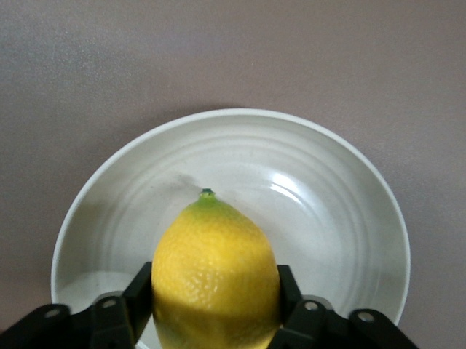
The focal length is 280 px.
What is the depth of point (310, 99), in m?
0.16
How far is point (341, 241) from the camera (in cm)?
17.0
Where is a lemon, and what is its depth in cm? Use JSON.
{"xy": [215, 283], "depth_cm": 11.4}
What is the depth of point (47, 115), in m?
0.15
